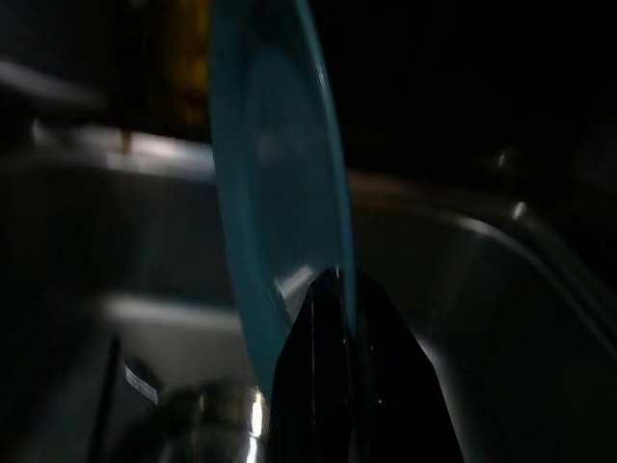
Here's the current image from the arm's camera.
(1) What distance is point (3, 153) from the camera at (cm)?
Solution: 35.3
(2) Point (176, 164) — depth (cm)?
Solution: 39.1
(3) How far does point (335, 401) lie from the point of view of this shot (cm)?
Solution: 6.5
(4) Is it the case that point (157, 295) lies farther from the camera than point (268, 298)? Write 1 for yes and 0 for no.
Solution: 1
